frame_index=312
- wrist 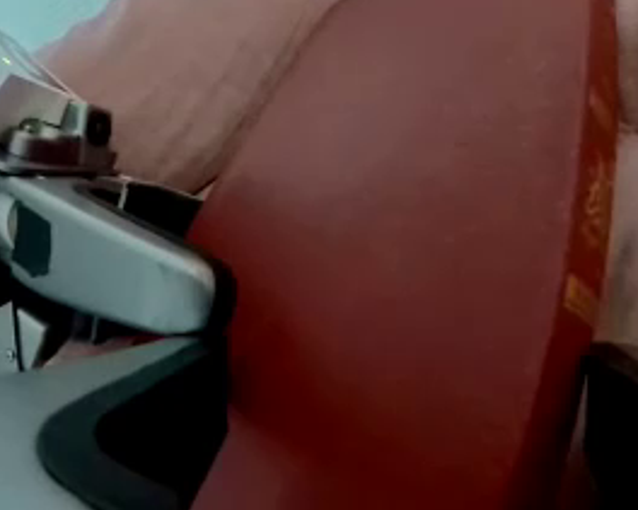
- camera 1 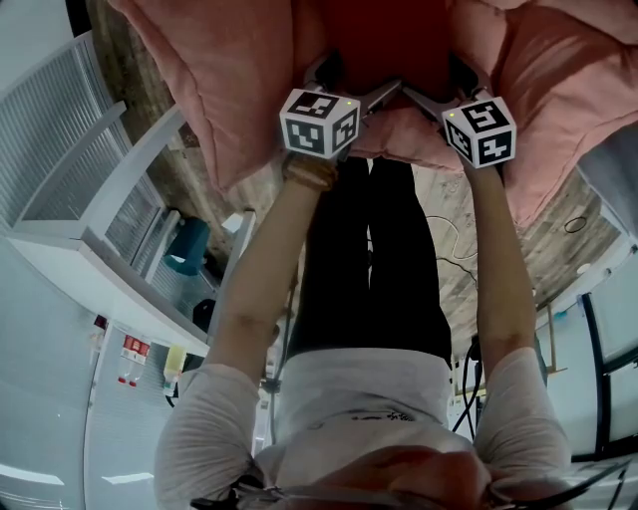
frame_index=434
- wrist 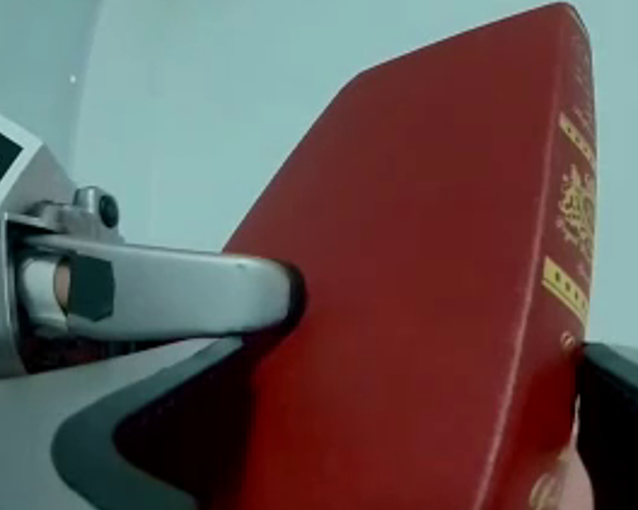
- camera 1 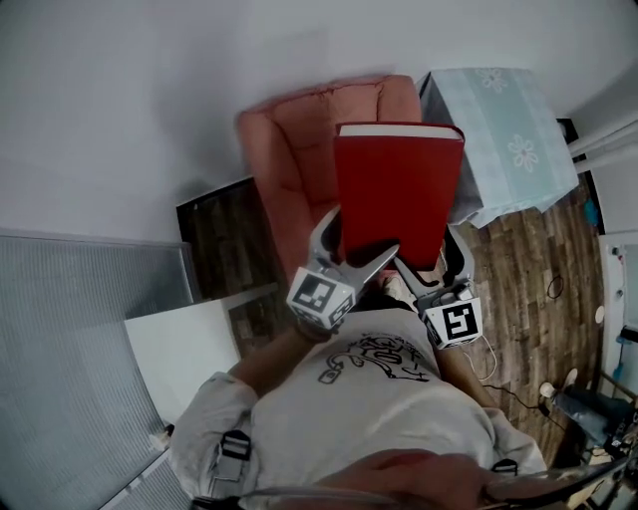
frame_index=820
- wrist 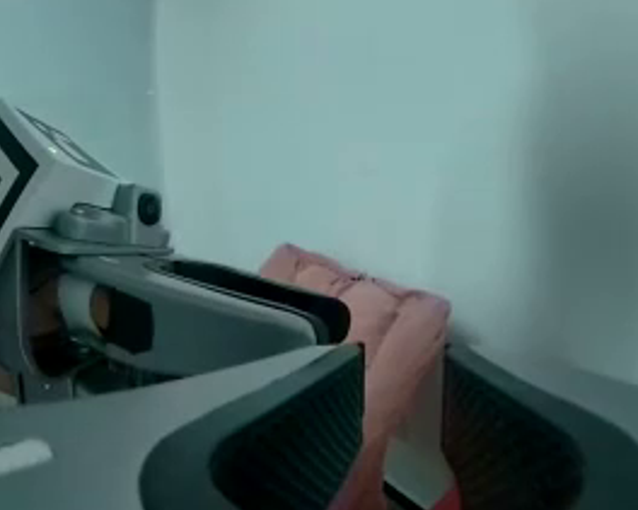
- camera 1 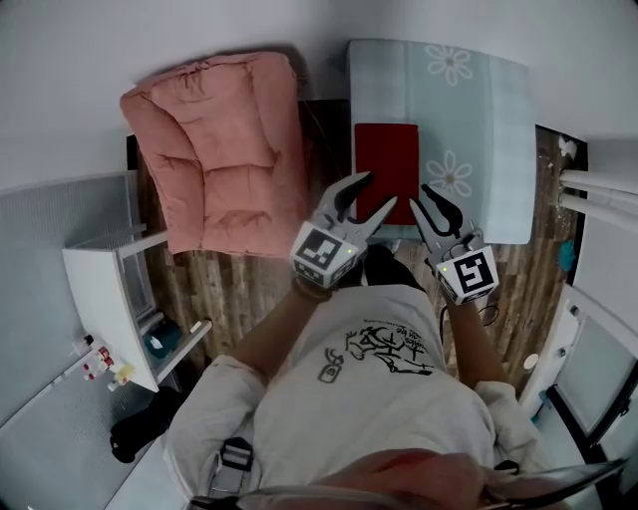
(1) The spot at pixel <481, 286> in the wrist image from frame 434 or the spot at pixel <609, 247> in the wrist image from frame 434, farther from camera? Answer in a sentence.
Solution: I'd go with the spot at pixel <609, 247> in the wrist image from frame 434.
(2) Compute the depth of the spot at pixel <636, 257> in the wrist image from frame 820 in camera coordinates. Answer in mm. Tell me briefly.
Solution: 375 mm, roughly.
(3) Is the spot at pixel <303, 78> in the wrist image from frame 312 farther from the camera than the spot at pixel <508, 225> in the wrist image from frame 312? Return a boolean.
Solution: True
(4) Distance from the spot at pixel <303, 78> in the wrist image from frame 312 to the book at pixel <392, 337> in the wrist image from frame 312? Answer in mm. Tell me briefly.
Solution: Around 119 mm, point to point.
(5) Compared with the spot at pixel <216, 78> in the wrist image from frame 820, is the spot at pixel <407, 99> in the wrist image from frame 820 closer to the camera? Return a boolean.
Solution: True
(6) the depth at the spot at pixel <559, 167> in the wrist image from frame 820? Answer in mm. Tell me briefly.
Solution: It's roughly 439 mm from the lens.
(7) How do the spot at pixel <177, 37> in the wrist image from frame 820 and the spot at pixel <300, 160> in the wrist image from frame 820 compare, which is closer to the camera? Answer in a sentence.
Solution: The spot at pixel <300, 160> in the wrist image from frame 820 is closest.
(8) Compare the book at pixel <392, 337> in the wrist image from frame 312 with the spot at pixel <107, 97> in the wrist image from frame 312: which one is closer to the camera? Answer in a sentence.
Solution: Pretty sure it's the book at pixel <392, 337> in the wrist image from frame 312.
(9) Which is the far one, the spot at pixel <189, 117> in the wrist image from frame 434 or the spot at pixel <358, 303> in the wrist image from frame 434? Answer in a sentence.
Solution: The spot at pixel <189, 117> in the wrist image from frame 434 is further away.
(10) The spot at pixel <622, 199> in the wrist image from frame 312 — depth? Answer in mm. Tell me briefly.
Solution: Roughly 128 mm.
